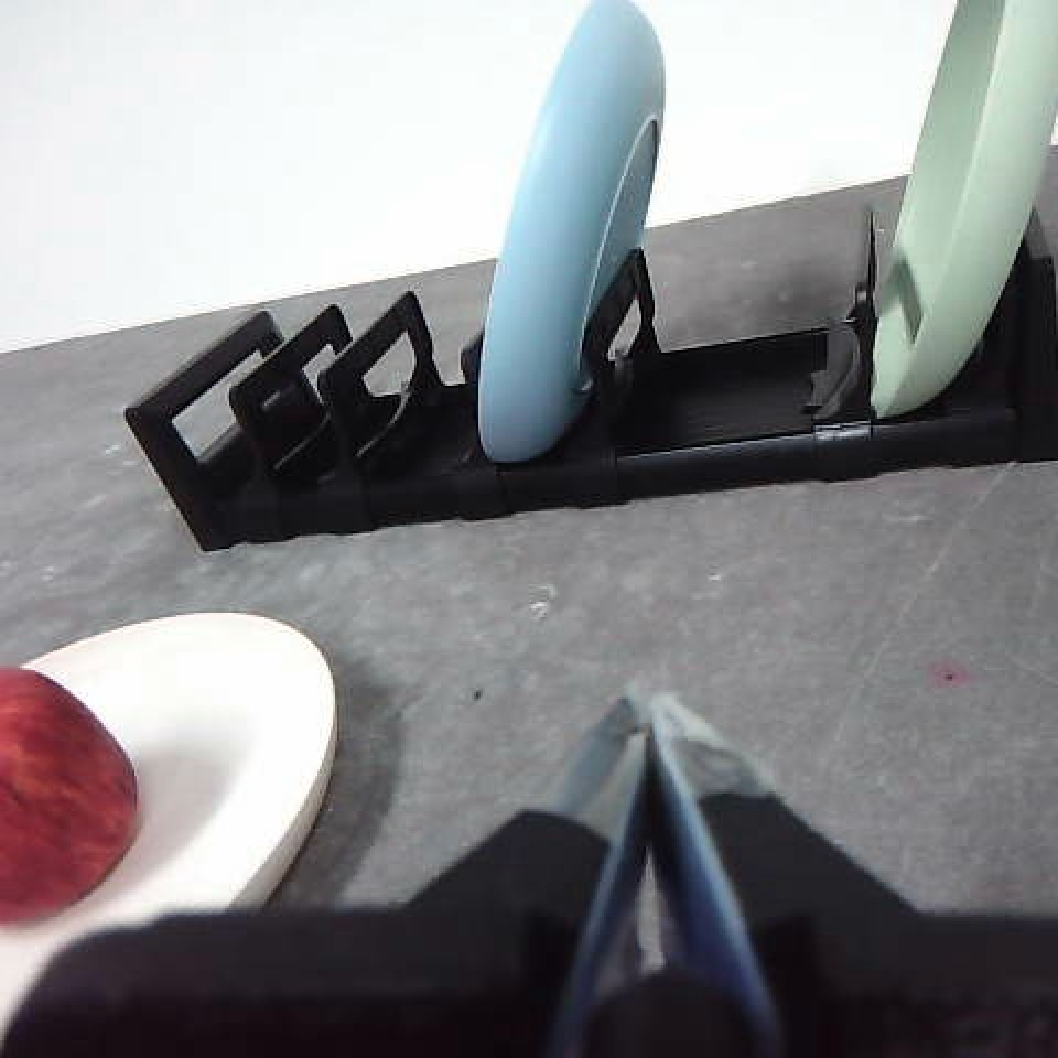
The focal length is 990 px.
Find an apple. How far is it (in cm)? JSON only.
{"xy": [18, 796], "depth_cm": 27.7}
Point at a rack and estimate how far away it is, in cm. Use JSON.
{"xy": [657, 430], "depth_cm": 47.1}
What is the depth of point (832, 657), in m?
0.318
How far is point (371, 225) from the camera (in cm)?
82.2
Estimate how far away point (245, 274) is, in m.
0.867
